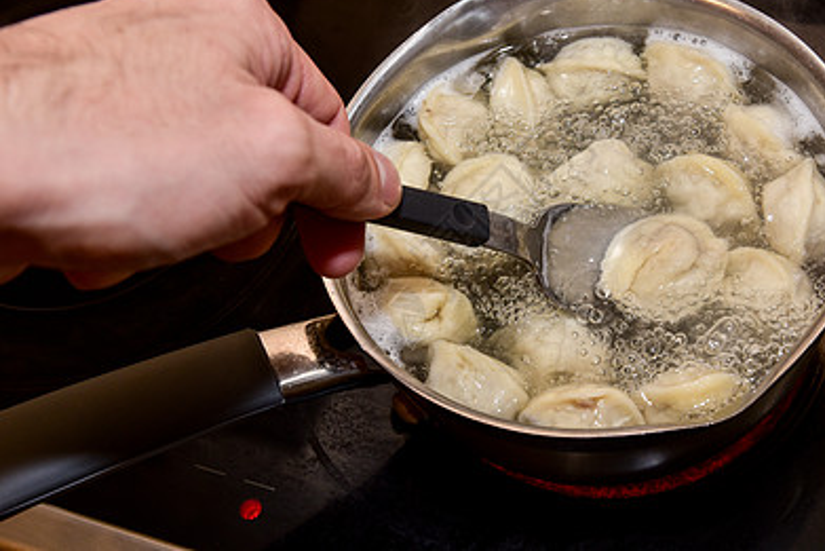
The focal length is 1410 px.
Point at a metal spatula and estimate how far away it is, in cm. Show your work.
Location: (532, 243)
Edge pixels: (374, 220), (604, 254)
Apparent size = sqrt((604 - 374)**2 + (254 - 220)**2) = 232 px
Real size ~ 8.3 cm
Distance = focal length * real size / apparent size = 1410 * 8.3 / 232 = 50.4 cm
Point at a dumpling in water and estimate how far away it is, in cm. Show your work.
Location: (663, 267)
Edge pixels: (600, 281), (726, 252)
Apparent size = sqrt((726 - 600)**2 + (281 - 252)**2) = 129 px
Real size ~ 4.6 cm
Distance = focal length * real size / apparent size = 1410 * 4.6 / 129 = 50.3 cm
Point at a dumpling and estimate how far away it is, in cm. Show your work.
Location: (583, 408)
Edge pixels: (520, 412), (640, 410)
Apparent size = sqrt((640 - 520)**2 + (412 - 410)**2) = 120 px
Real size ~ 4.0 cm
Distance = focal length * real size / apparent size = 1410 * 4.0 / 120 = 47.0 cm
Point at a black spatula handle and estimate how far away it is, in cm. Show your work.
Location: (439, 216)
Edge pixels: (374, 220), (488, 226)
Apparent size = sqrt((488 - 374)**2 + (226 - 220)**2) = 114 px
Real size ~ 3.7 cm
Distance = focal length * real size / apparent size = 1410 * 3.7 / 114 = 45.8 cm
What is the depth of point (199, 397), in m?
0.470
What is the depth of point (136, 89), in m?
0.388
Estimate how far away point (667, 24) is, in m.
0.558
